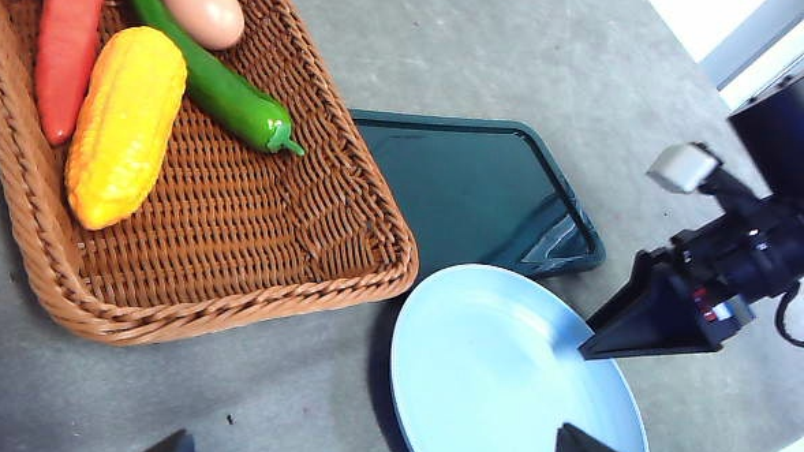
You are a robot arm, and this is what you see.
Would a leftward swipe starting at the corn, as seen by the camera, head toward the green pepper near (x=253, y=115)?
no
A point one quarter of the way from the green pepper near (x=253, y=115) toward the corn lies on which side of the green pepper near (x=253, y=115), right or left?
left
